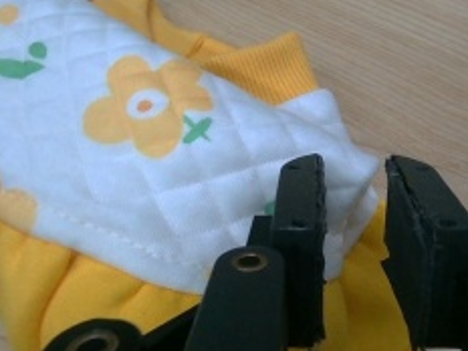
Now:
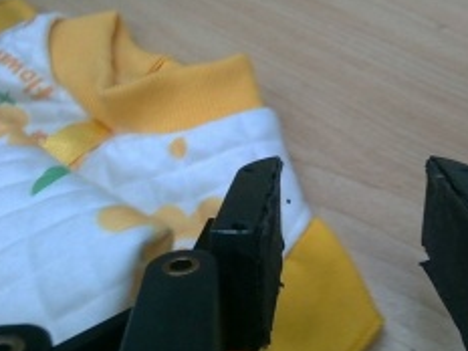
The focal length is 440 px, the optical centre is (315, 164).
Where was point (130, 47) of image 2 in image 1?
[165, 25]
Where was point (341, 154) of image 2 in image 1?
[395, 133]
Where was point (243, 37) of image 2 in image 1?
[280, 14]
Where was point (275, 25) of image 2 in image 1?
[312, 0]
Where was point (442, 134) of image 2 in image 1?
out of view
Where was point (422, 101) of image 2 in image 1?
out of view
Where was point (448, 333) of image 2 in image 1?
out of view
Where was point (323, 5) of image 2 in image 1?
out of view
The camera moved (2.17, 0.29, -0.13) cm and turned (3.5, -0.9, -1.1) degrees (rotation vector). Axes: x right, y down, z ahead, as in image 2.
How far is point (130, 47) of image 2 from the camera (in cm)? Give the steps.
Match in image 1: (165, 25)
Lens distortion: small
With the camera's turn undone = (165, 25) rotated by (-3.5, 0.9, 1.1) degrees = (178, 52)
Shift in x = 178 - 130 = 48 px
Pixels from centre = 178 - 315 = -137 px
Depth = (focal length * move right - pixels from centre * move ahead) / shift = (440 * 2.17 - (-137) * (-0.13)) / 48 = (954.8 - 17.81) / 48 = 936.99 / 48 = 19.5 cm
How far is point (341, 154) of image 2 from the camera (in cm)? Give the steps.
Match in image 1: (395, 133)
Lens distortion: small
With the camera's turn undone = (395, 133) rotated by (-3.5, 0.9, 1.1) degrees = (402, 161)
Shift in x = 402 - 341 = 61 px
Pixels from centre = 402 - 315 = 87 px
Depth = (focal length * move right - pixels from centre * move ahead) / shift = (440 * 2.17 - 87 * (-0.13)) / 61 = (954.8 - (-11.31)) / 61 = 966.11 / 61 = 15.8 cm
